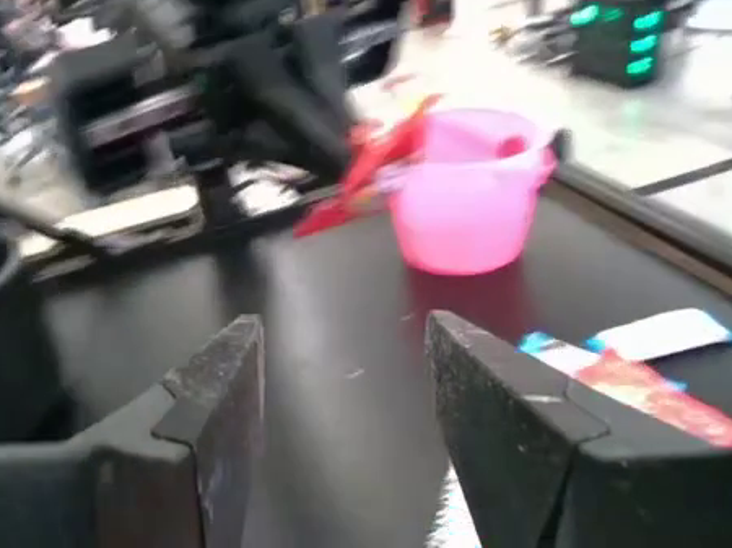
Q1. How far is the red packet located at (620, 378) from me, looking through this camera? No need to be exact.
A1. Looking through the camera, the red packet is about 14 inches away.

Q2. Tell me which way, left or right, the TCP should go for the red packet.
A2. Relative to the end effector, the red packet falls on the right.

